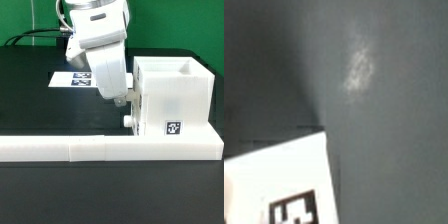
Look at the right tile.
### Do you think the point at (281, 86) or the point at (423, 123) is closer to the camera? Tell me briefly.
Should be the point at (281, 86).

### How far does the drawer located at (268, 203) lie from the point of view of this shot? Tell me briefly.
About 5.0 inches from the camera.

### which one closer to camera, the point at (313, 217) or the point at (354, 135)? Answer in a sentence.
I'd say the point at (313, 217).

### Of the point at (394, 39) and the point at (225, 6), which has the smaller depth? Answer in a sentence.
The point at (225, 6) is nearer.

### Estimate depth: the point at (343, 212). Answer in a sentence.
The camera is 6.6 inches from the point at (343, 212).

